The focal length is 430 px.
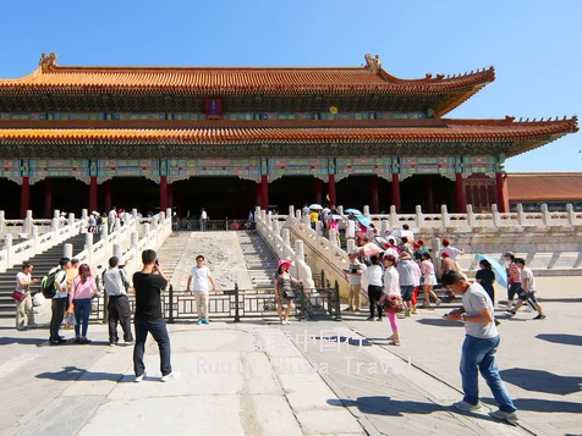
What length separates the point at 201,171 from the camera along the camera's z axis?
22.8 m

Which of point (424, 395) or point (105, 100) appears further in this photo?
point (105, 100)

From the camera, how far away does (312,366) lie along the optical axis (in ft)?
17.9

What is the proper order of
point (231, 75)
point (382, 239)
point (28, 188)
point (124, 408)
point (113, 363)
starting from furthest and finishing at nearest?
point (231, 75) > point (28, 188) > point (382, 239) > point (113, 363) > point (124, 408)

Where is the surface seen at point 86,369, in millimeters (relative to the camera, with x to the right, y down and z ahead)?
(-2616, 1937, 5189)

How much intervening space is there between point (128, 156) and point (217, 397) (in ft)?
66.1

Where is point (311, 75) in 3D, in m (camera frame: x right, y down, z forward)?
(1.23, -9.99, 30.71)

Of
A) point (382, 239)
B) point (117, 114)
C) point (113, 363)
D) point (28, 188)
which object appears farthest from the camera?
point (117, 114)

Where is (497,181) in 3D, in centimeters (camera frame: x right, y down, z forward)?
(1075, -196, 2497)

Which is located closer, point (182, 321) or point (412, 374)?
point (412, 374)

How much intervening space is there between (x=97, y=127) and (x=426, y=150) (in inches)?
719

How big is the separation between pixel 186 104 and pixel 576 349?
23.0 m

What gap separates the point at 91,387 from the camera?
4.40 metres

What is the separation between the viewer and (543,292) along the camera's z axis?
14.3 metres

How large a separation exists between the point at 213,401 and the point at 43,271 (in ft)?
34.0

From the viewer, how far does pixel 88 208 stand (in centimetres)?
2449

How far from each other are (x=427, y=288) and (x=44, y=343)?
8.42 m

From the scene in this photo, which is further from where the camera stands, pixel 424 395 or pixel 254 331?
pixel 254 331

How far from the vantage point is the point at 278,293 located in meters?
8.70

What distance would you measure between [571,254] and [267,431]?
18.5m

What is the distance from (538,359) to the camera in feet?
20.7

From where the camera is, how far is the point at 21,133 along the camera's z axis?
20.1 meters

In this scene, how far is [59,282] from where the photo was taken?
6.90m
